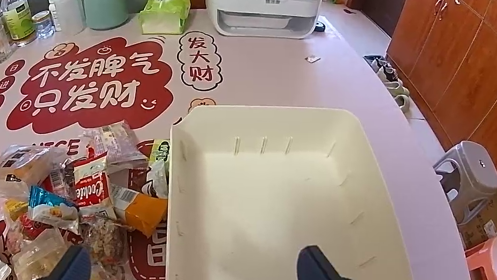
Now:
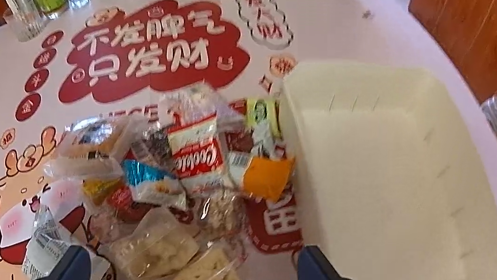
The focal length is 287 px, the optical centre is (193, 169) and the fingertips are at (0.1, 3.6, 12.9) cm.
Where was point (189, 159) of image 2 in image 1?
[85, 190]
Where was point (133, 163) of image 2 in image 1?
[37, 189]
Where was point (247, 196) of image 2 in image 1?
[129, 228]
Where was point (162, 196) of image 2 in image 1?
[56, 219]
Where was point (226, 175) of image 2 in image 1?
[111, 208]
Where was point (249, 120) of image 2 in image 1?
[151, 159]
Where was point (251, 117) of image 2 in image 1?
[153, 157]
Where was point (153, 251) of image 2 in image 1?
[42, 264]
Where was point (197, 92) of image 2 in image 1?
[107, 130]
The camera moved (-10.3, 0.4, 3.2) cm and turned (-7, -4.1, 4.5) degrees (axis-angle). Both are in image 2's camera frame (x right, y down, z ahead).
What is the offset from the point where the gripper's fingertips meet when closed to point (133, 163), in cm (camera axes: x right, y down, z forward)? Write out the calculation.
Match in image 1: (37, 189)
Lens distortion: too large to triangulate
Depth ≈ 28.6 cm
Right of the camera ≈ -6.1 cm
Down from the camera ≈ -0.5 cm
From the fingertips = (right, down, depth) - fingertips = (-6.1, -0.5, 28.6) - (0.1, 3.6, 12.9) = (-6.2, -4.1, 15.7) cm
Between the fingers? no
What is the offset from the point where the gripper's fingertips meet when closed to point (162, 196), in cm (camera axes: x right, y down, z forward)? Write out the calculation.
Match in image 1: (56, 219)
Lens distortion: too large to triangulate
Depth ≈ 28.4 cm
Right of the camera = (x - centre x) * depth / focal length = (162 - 193) * 28.4 / 287 = -3.1 cm
Down from the camera = (y - centre y) * depth / focal length = (196 - 169) * 28.4 / 287 = 2.7 cm
From the fingertips = (right, down, depth) - fingertips = (-3.1, 2.7, 28.4) - (0.1, 3.6, 12.9) = (-3.2, -0.9, 15.5) cm
Between the fingers? no
